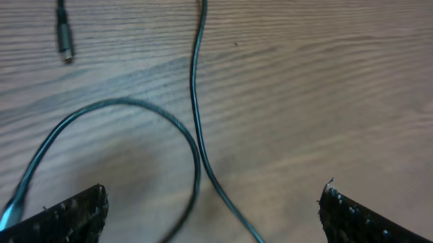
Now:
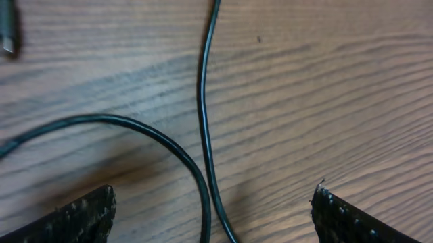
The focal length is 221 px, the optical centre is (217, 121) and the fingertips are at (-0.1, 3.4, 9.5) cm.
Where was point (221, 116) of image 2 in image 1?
[208, 100]
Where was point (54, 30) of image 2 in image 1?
[93, 42]
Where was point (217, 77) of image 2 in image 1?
[204, 72]
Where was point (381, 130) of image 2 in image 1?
[335, 113]
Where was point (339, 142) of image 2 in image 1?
[299, 121]
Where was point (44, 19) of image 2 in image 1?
[87, 36]
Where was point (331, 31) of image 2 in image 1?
[294, 35]
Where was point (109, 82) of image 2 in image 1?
[129, 76]
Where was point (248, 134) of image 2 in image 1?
[228, 114]
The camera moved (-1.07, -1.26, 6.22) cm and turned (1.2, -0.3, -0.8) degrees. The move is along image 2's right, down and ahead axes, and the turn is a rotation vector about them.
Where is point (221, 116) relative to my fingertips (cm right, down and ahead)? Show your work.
Same point in image 1: (208, 100)
Lens distortion: small, but the point shifts too little to triangulate reliably
Depth by eye: about 15.3 cm
Right of the camera = (x - centre x) * depth / focal length = (221 - 217) * 15.3 / 221 = 0.3 cm
Down from the camera = (y - centre y) * depth / focal length = (116 - 121) * 15.3 / 221 = -0.3 cm
Offset = (right, down, depth) - fingertips = (0.3, -0.3, 15.3) - (-0.1, 3.4, 9.5) = (0.4, -3.7, 5.8) cm
Between the fingers? no
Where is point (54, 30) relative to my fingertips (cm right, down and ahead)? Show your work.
Same point in image 1: (93, 42)
Lens distortion: small
With the camera's turn undone = (93, 42) rotated by (-1.2, 0.3, 0.8) degrees = (96, 46)
Disparity in x = 96 - 54 = 42 px
Pixels from centre = 96 - 217 = -121 px
Depth = (focal length * move right - pixels from centre * move ahead) / disparity = (221 * (-1.07) - (-121) * 6.22) / 42 = (-236.47 - (-752.62)) / 42 = 516.15 / 42 = 12.3 cm
Right of the camera: about -9.2 cm
Down from the camera: about -5.2 cm
Offset = (right, down, depth) - fingertips = (-9.2, -5.2, 12.3) - (-0.1, 3.4, 9.5) = (-9.1, -8.6, 2.8) cm
Between the fingers? no
